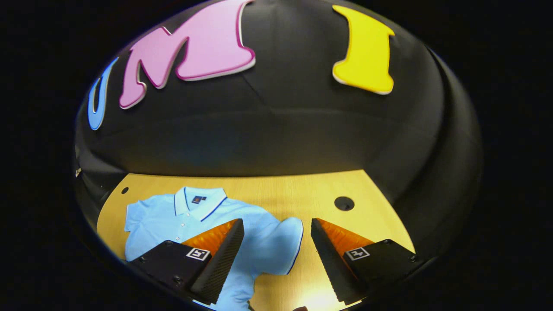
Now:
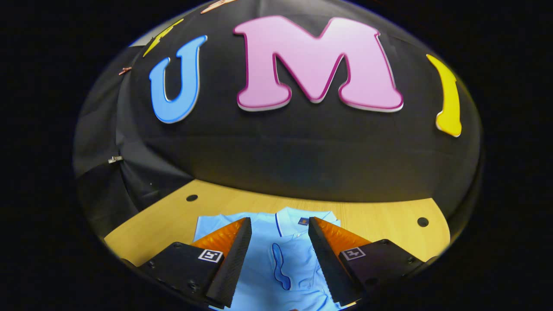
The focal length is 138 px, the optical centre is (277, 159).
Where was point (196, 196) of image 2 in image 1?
[127, 188]
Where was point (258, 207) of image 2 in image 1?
[167, 189]
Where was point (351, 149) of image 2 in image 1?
[204, 122]
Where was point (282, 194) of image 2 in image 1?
[180, 174]
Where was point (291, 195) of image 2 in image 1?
[187, 175]
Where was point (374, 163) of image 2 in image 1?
[239, 132]
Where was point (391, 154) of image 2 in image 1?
[256, 118]
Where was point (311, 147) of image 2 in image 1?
[173, 128]
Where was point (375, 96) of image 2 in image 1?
[213, 61]
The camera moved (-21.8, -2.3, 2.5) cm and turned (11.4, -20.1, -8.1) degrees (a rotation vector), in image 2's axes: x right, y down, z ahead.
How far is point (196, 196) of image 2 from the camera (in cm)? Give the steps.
Match in image 1: (127, 188)
Lens distortion: too large to triangulate
Depth by eye ≈ 46.3 cm
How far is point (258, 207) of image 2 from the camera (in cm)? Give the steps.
Match in image 1: (167, 189)
Lens distortion: too large to triangulate
Depth by eye ≈ 41.8 cm
